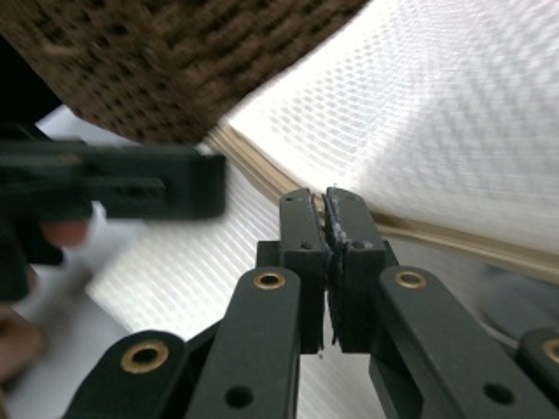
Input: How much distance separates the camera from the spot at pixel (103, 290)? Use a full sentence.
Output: The spot at pixel (103, 290) lies at roughly 13.0cm from the camera.
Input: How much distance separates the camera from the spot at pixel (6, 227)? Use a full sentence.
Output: The spot at pixel (6, 227) lies at roughly 11.0cm from the camera.
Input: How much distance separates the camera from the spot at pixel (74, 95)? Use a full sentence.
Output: The spot at pixel (74, 95) lies at roughly 30.4cm from the camera.
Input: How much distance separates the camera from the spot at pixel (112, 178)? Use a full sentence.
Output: The spot at pixel (112, 178) lies at roughly 12.0cm from the camera.
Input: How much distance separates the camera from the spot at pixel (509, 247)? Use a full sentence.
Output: The spot at pixel (509, 247) lies at roughly 8.4cm from the camera.
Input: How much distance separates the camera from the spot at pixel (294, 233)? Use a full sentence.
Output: The spot at pixel (294, 233) lies at roughly 8.1cm from the camera.
